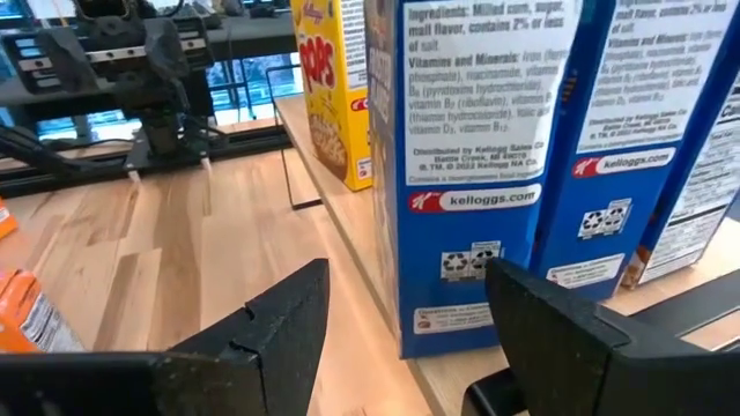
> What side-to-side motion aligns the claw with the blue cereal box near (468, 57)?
Right: 0.009 m
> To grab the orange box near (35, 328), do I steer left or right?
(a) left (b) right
a
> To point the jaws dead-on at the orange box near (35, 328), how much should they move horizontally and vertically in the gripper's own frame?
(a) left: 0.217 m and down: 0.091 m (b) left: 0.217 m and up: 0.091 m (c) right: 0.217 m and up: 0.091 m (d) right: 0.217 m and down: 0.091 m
a
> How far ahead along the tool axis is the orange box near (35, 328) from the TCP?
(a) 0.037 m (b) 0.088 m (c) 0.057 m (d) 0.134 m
b
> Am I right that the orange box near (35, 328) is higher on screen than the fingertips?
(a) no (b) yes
a
